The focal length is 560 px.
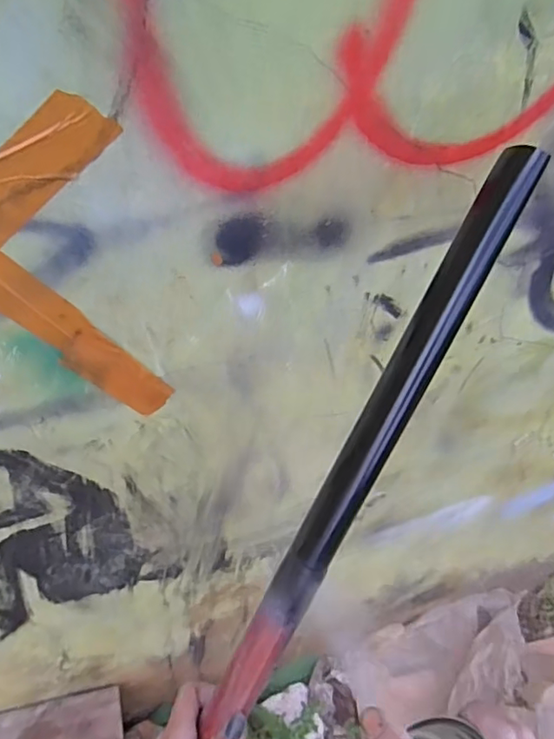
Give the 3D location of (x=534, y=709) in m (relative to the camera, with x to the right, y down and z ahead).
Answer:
(0.528, 0.698, 1.159)

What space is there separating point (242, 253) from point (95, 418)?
22.3 cm

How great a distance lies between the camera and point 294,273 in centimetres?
50.1

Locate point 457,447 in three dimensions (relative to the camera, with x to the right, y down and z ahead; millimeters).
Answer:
(259, 112, 813)

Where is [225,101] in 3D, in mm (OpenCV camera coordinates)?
(-35, -182, 383)

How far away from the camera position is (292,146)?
41.8 centimetres

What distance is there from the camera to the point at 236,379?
0.568 metres

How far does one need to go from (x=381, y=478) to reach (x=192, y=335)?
440 mm

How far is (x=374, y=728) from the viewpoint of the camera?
23.2 cm

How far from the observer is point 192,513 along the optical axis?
28.31 inches

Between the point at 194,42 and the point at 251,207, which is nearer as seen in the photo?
the point at 194,42

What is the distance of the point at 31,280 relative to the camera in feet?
1.413

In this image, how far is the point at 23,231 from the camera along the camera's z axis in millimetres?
402

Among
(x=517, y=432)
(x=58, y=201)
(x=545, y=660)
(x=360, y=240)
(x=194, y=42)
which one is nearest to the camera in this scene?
(x=194, y=42)

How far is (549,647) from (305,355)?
1.344 meters

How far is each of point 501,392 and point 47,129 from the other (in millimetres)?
622

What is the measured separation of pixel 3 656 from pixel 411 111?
3.002 feet

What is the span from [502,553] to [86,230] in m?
1.123

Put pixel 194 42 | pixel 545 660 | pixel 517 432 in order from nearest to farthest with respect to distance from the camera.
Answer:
pixel 194 42 → pixel 517 432 → pixel 545 660

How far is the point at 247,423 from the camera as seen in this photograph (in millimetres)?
622

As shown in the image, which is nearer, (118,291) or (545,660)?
(118,291)

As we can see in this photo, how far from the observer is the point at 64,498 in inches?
24.52
